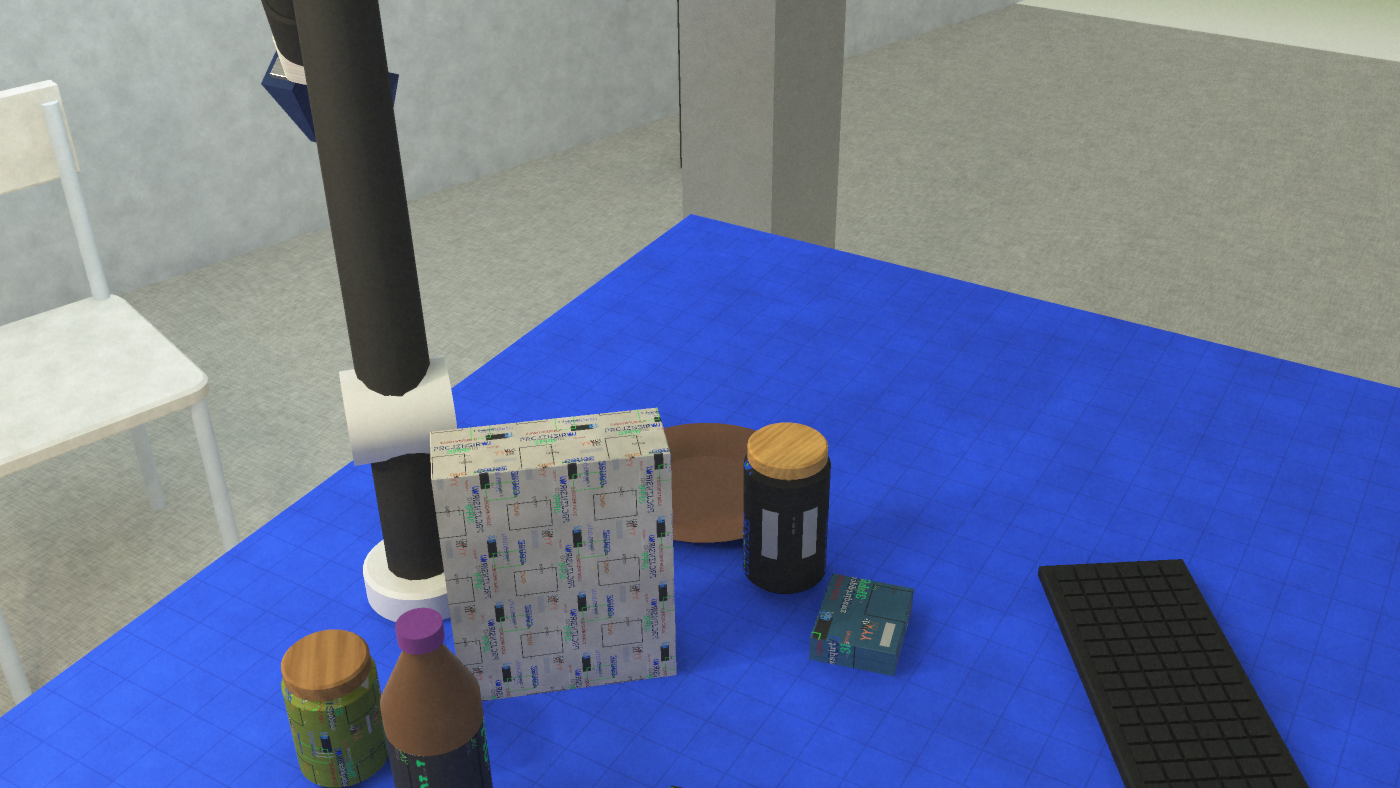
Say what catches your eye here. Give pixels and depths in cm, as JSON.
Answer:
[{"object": "jar", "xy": [786, 507], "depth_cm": 117.7}, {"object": "keyboard", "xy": [1165, 679], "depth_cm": 111.9}]

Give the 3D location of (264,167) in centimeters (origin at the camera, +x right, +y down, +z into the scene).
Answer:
(-110.8, -57.6, 356.9)

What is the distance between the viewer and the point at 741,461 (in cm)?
139.9

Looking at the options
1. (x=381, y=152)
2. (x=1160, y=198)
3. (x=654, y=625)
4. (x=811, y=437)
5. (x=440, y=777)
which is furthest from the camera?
(x=1160, y=198)

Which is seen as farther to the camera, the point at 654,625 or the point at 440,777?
the point at 654,625

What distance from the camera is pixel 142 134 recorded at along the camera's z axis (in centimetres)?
332.6

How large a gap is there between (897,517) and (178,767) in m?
0.661

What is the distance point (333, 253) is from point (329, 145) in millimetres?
2693

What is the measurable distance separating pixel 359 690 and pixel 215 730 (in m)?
0.169

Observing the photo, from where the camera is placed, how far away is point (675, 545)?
129.5cm

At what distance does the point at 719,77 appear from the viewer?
2.371 meters

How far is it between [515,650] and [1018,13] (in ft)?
15.246

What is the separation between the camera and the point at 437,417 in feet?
3.662

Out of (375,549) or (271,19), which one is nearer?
(271,19)

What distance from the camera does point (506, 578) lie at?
3.500 ft

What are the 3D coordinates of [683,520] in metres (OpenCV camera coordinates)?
(-0.016, 0.119, 1.320)

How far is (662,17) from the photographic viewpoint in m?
4.233

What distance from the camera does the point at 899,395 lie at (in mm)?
1508
